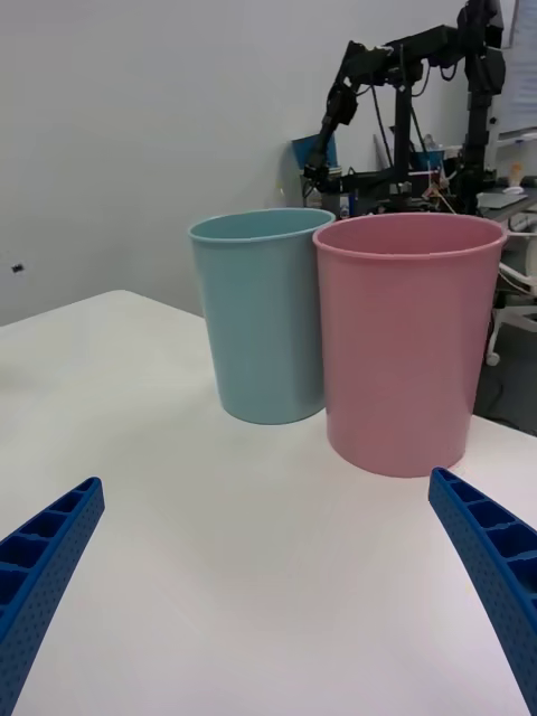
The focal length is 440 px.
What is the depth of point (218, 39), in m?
1.573
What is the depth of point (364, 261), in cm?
33.8
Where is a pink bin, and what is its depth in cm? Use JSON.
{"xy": [405, 324], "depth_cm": 35.0}
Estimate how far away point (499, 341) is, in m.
2.364
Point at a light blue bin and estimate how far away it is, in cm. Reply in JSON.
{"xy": [260, 292], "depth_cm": 44.3}
